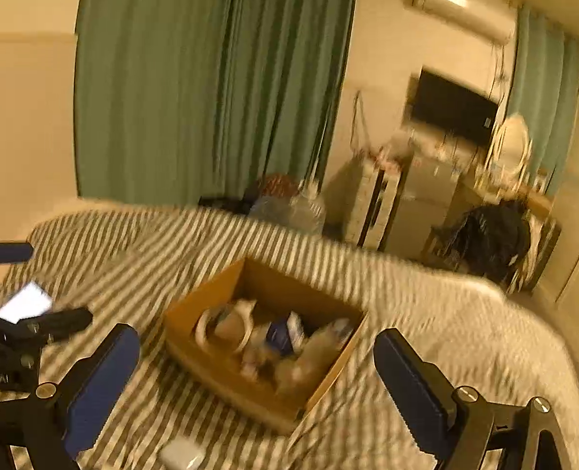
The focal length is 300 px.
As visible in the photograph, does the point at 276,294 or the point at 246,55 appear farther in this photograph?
the point at 246,55

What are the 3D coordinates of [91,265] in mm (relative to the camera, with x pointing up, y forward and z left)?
(-57, 487, 374)

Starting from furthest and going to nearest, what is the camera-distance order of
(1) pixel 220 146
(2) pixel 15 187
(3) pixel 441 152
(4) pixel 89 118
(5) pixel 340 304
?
(1) pixel 220 146, (3) pixel 441 152, (4) pixel 89 118, (2) pixel 15 187, (5) pixel 340 304

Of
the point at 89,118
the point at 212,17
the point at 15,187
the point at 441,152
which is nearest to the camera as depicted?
the point at 15,187

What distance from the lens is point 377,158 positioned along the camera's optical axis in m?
2.036

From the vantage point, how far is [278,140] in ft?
7.923

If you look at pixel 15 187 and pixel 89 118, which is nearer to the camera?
pixel 15 187

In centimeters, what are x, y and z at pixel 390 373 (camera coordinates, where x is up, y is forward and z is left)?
(-5.1, 10.1, -3.9)

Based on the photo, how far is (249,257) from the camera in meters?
0.489

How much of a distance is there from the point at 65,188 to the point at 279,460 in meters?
0.963

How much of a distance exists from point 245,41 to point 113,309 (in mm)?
2321

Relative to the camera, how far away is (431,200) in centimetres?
197.8

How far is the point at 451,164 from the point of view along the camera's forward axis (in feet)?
6.148

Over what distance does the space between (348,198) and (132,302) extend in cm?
201.6

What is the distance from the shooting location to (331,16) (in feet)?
6.202

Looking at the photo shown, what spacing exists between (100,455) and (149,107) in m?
1.425

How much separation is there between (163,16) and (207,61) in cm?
73.9

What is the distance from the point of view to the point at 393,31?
1859 millimetres

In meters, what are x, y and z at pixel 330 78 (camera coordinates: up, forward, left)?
(1.217, 2.148, -0.342)

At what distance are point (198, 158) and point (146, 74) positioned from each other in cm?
100.2

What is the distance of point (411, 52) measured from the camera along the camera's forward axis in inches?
74.98

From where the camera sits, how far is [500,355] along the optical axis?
42.5cm

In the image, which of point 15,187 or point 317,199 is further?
point 317,199
